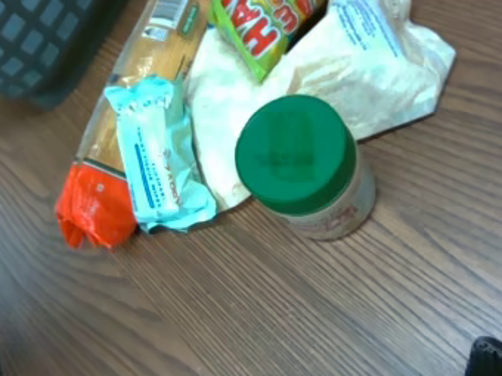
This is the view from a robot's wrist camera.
quick one: gripper goes right, does it move toward the light blue packet?
a. No
b. Yes
-> a
Is a 40 cm forward movement of the gripper going to undershoot the light blue packet with the fingertips?
a. Yes
b. No
-> b
